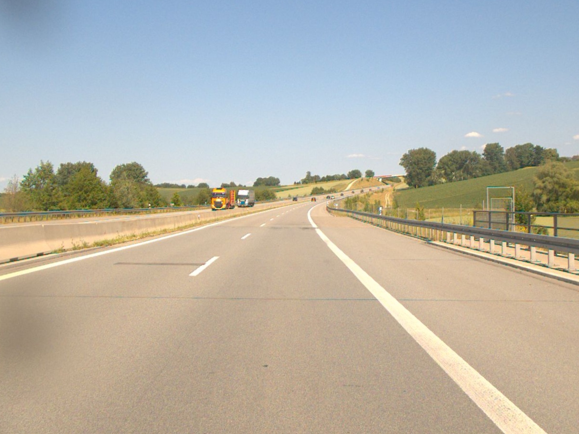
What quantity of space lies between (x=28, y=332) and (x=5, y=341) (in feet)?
1.92

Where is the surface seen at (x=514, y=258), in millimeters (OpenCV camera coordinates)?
(6050, 1068, 20704)

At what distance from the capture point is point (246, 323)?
32.7ft

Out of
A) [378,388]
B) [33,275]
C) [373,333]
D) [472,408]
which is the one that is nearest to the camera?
[472,408]

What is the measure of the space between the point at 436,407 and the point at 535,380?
135 cm

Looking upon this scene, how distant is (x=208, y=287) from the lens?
1430 cm

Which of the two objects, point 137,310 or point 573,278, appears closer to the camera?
point 137,310

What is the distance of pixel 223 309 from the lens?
36.8 ft

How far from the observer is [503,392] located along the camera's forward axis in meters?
6.38

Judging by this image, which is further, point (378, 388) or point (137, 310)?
point (137, 310)

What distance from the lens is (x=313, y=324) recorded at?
9957mm

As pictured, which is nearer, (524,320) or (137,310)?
(524,320)

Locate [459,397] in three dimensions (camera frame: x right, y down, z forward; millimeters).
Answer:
(1353, 1377, 6161)

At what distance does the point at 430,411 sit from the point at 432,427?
0.45 metres

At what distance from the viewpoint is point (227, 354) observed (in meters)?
8.01

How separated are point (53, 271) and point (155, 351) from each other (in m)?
9.98

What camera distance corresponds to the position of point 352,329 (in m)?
9.58

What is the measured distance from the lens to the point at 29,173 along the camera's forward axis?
261 feet

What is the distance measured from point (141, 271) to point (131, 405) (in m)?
11.5

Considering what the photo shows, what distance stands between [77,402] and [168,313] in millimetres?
4937

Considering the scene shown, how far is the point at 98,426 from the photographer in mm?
5286

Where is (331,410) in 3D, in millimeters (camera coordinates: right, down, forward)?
(317, 1393, 5854)

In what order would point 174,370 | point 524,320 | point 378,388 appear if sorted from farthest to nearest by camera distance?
point 524,320, point 174,370, point 378,388
